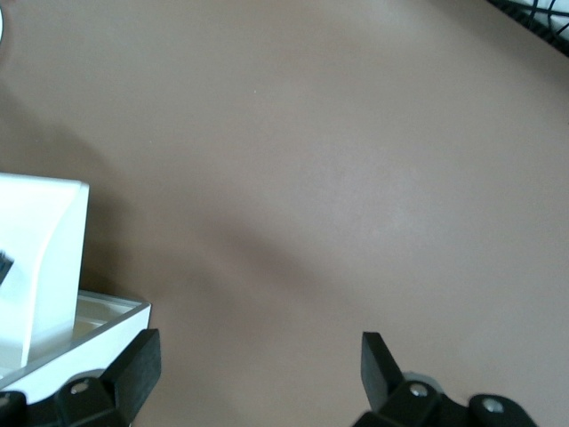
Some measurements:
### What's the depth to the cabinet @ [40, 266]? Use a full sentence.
The range from the camera to the cabinet @ [40, 266] is 0.306 m.

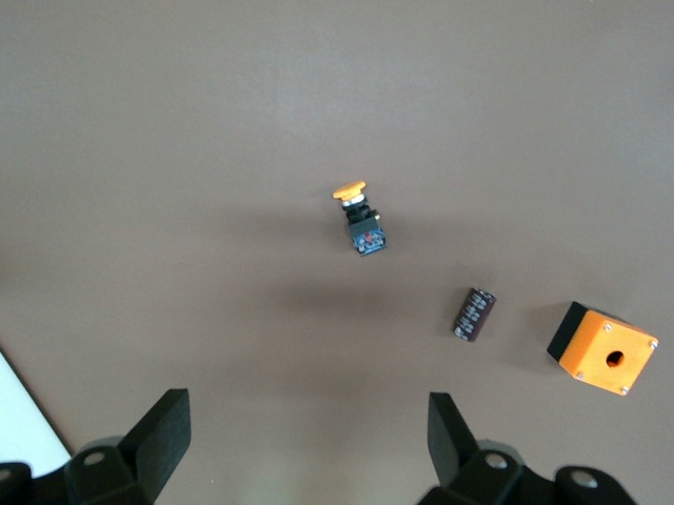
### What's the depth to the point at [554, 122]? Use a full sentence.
The range from the camera to the point at [554, 122] is 0.459 m.

